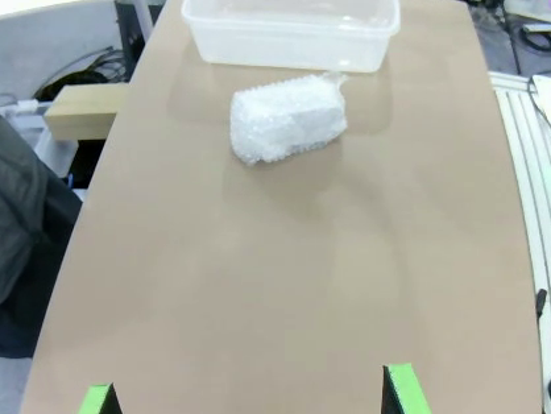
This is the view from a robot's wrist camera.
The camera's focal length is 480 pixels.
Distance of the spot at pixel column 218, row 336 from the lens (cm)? Approximately 51.6 cm.
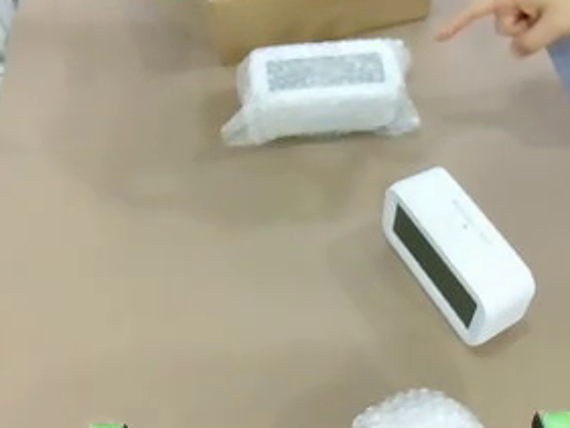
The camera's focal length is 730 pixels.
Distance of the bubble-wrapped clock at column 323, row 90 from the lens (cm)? Approximately 65.9 cm.
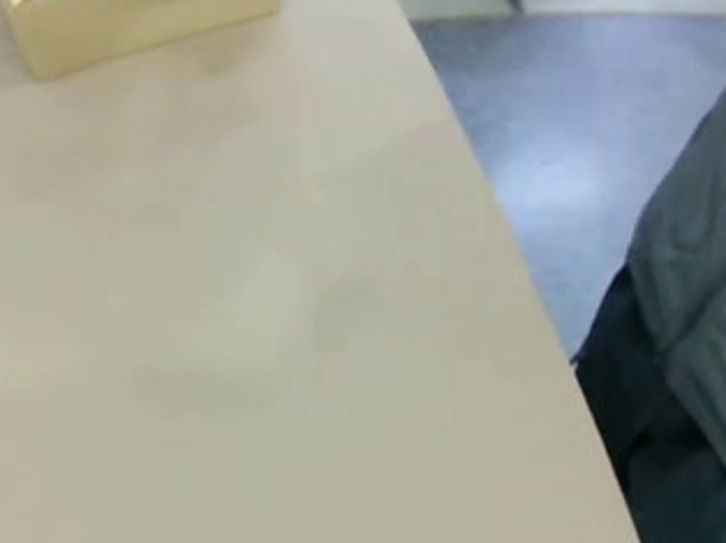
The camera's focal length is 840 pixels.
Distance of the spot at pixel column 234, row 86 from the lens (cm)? Approximately 70.9 cm.
